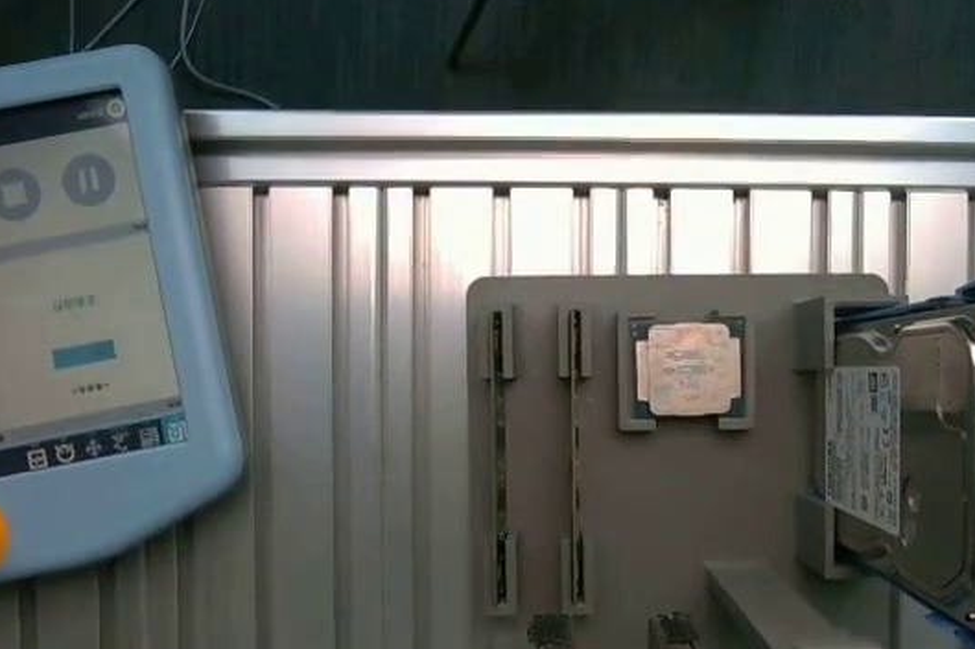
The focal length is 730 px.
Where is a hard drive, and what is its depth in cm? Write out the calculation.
Pixel: (942, 467)
Edges: (937, 611), (946, 301)
Apparent size = sqrt((946 - 937)^2 + (611 - 301)^2) = 310 px
True size ≈ 10.3 cm
Depth = focal length * true size / apparent size = 730 * 10.3 / 310 = 24.3 cm
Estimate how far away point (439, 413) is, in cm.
36.1
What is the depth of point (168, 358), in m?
0.33
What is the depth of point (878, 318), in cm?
29.4
